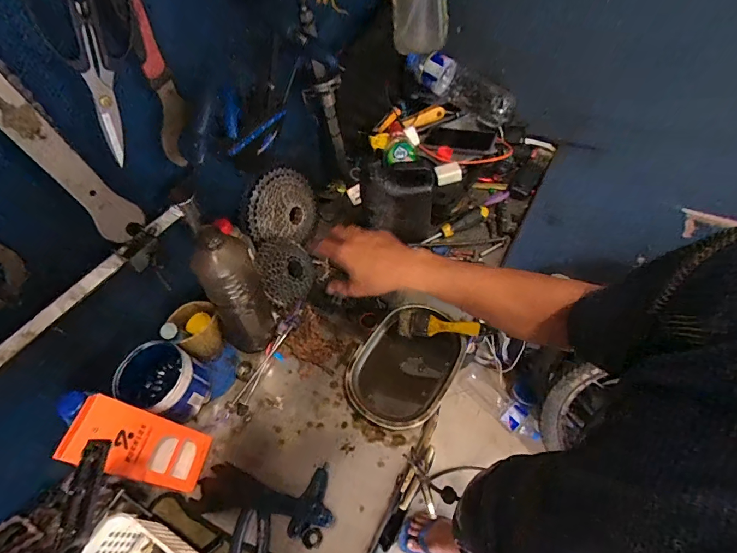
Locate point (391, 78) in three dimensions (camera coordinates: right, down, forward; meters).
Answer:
(0.053, -0.459, 0.917)

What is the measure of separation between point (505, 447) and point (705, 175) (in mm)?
1061

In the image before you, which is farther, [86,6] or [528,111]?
[528,111]

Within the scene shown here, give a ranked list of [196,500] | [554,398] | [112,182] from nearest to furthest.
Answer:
[112,182]
[196,500]
[554,398]

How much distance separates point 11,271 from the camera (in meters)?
0.393

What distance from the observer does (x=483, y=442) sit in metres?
1.452

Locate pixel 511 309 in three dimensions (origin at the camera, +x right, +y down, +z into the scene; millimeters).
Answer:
(173, 40, 477)

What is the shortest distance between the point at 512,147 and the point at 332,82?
0.472m

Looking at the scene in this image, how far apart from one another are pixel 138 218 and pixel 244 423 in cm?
34.2

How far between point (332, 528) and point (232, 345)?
0.325m

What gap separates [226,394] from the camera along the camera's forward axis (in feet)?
2.076

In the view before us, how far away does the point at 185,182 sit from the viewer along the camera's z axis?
534 millimetres

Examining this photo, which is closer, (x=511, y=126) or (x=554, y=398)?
(x=511, y=126)

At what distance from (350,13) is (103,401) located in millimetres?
731

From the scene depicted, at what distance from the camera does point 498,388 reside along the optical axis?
1.436 m

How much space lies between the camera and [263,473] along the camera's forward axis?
571mm

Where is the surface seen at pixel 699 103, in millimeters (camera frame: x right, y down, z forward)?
(579, -304, 690)

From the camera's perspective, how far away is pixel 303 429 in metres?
0.602

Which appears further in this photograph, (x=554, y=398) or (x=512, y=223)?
(x=554, y=398)

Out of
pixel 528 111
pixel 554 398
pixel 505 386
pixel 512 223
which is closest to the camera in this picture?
pixel 512 223

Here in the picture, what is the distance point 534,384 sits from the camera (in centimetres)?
135.6

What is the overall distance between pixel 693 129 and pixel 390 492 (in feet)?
2.738

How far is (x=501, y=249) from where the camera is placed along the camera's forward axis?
0.798 meters
